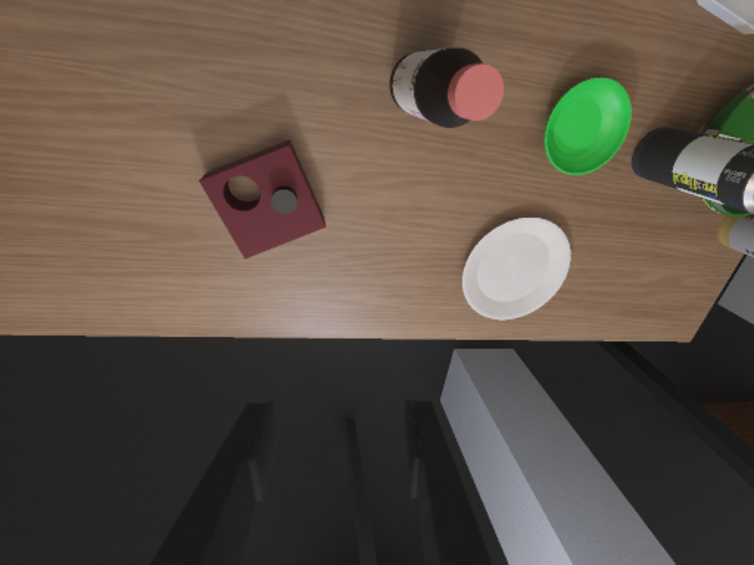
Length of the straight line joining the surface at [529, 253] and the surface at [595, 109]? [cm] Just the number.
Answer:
16.0
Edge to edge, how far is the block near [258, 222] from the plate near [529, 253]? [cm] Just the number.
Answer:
16.5
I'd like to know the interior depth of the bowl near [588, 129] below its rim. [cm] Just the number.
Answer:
1.7
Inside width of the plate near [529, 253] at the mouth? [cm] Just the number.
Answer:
12.8
